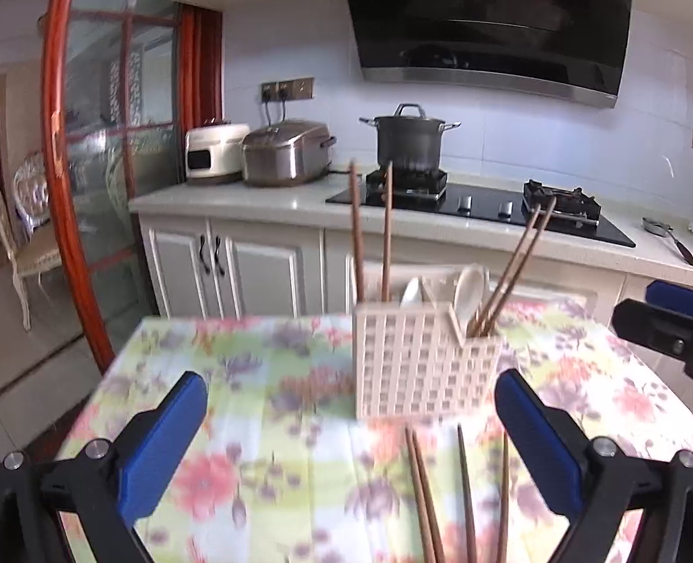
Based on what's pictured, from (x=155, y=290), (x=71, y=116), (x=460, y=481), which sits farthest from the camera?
(x=155, y=290)

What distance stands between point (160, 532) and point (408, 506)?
0.734 ft

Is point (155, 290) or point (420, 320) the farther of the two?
point (155, 290)

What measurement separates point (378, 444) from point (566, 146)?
120.8cm

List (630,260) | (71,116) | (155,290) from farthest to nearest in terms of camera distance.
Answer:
(155,290)
(71,116)
(630,260)

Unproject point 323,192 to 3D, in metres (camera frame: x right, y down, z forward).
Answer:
(-0.067, -0.259, 1.001)

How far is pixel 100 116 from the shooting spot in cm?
98.9

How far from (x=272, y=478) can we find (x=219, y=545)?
8.7cm

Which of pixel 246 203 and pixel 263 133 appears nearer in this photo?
pixel 246 203

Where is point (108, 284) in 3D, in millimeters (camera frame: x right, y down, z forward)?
(-987, 14, 1212)

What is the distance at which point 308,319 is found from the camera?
553mm

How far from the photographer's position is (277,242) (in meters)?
0.924

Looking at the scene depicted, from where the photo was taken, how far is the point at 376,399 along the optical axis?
1.108ft

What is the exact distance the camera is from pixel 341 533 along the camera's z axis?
0.238 metres

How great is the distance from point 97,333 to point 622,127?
2.138 meters

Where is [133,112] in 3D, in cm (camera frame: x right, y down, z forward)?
(-89.3, -69.9, 113.7)

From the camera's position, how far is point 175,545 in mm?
207

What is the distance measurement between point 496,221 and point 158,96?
144.8 cm

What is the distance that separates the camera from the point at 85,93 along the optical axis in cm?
88.6

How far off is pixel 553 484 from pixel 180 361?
0.476 meters

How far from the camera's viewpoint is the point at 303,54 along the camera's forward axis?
1218 mm

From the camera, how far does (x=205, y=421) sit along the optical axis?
349 mm

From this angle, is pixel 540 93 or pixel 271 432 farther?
pixel 540 93
